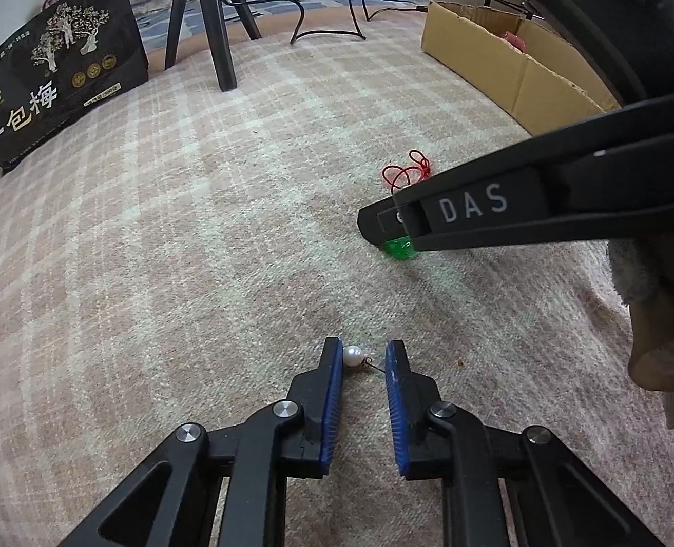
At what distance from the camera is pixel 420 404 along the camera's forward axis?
81 millimetres

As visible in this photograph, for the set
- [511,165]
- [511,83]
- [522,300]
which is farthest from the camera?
[511,83]

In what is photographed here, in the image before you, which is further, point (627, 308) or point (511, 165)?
point (627, 308)

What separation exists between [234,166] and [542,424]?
213 millimetres

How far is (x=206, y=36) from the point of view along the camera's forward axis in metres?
0.312

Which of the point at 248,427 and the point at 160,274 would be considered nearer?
the point at 248,427

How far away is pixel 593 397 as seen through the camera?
0.360 feet

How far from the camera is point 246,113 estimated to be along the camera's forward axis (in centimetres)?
20.7

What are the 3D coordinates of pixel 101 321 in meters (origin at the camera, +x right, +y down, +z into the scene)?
(-0.120, 0.025, 0.127)

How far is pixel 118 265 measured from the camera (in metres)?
0.143

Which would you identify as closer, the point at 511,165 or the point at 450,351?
the point at 511,165

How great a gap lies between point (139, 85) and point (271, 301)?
0.314m

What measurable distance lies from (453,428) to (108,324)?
0.155 m

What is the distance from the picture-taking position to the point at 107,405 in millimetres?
107

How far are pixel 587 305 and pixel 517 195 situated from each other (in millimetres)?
140

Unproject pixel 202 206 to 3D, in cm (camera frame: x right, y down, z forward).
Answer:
(-7.5, -3.6, 16.1)

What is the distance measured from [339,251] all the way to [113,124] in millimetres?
255

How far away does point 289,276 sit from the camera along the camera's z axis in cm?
14.1

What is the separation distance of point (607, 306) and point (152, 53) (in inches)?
22.02

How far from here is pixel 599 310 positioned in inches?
5.23

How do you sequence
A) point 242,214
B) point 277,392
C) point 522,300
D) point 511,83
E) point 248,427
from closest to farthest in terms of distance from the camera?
point 248,427 → point 277,392 → point 522,300 → point 242,214 → point 511,83

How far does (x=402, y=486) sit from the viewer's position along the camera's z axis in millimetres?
98

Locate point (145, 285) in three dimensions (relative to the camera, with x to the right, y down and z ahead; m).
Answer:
(-0.097, 0.006, 0.138)
